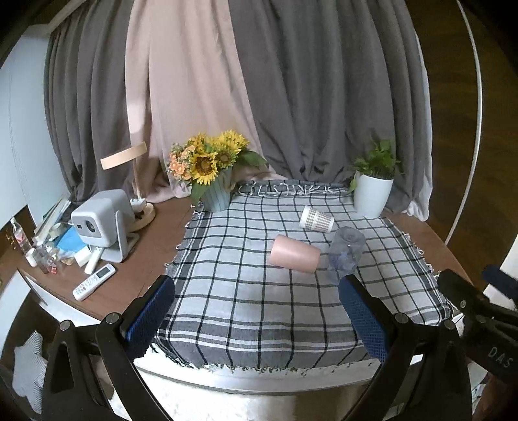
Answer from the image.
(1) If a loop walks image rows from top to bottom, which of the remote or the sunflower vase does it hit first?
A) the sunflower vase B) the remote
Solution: A
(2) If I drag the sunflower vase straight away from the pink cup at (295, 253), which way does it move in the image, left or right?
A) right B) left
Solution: B
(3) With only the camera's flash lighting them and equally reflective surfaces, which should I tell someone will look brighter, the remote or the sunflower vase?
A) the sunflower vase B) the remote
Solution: B
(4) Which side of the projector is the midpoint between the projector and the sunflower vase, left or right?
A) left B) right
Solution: B
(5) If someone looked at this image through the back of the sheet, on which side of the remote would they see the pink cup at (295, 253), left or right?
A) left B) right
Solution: A
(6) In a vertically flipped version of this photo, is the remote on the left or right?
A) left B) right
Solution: A
